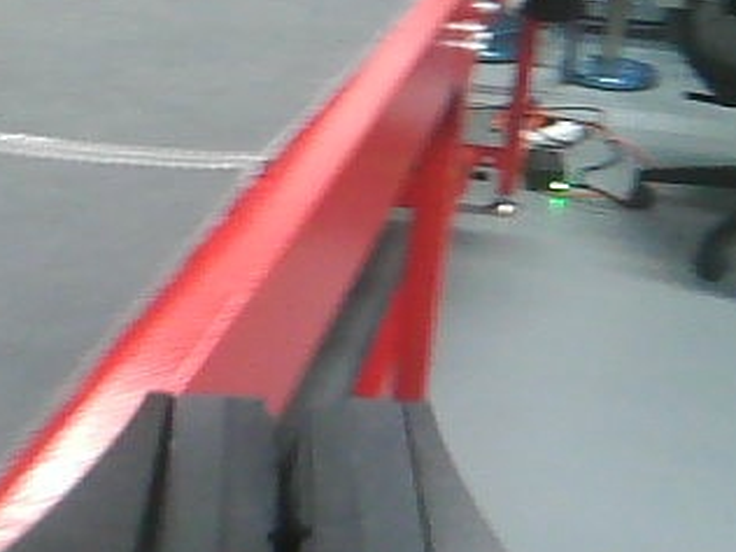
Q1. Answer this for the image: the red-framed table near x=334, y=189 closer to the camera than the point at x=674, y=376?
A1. yes

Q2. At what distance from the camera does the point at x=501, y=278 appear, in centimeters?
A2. about 240.6 centimeters

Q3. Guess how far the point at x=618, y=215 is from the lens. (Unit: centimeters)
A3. about 275.3 centimeters

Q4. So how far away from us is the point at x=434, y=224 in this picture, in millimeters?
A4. about 1235 millimeters

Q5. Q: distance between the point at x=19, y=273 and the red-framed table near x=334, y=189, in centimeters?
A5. about 20.1 centimeters

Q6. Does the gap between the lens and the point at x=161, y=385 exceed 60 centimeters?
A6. no

